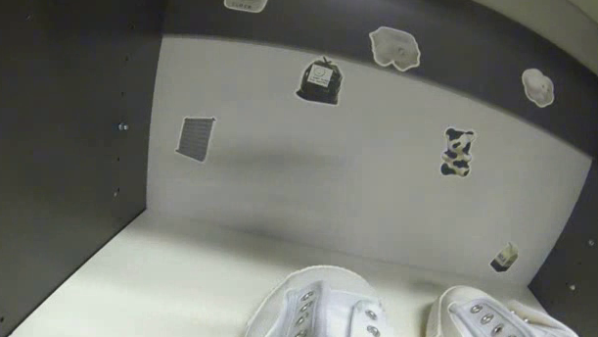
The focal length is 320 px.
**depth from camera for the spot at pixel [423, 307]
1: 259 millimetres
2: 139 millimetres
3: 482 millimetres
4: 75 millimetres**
1: 259 millimetres

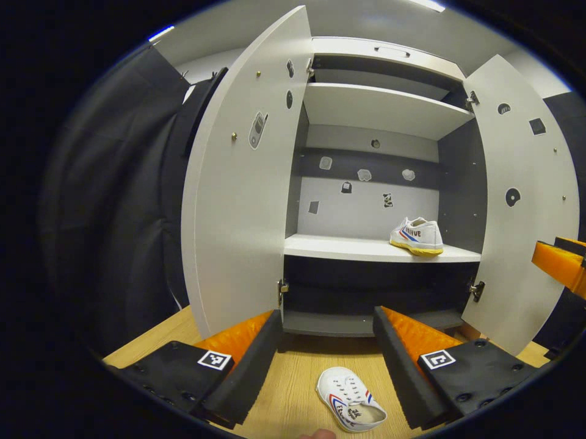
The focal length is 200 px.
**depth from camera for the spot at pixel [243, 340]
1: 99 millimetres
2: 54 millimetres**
1: 99 millimetres

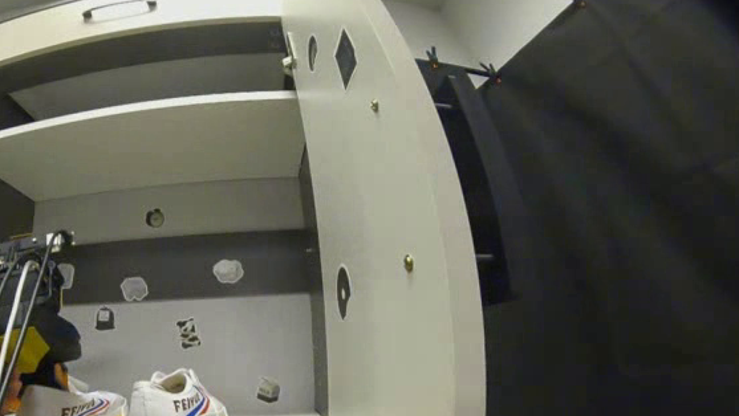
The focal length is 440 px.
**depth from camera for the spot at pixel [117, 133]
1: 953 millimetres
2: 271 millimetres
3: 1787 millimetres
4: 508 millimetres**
4: 508 millimetres

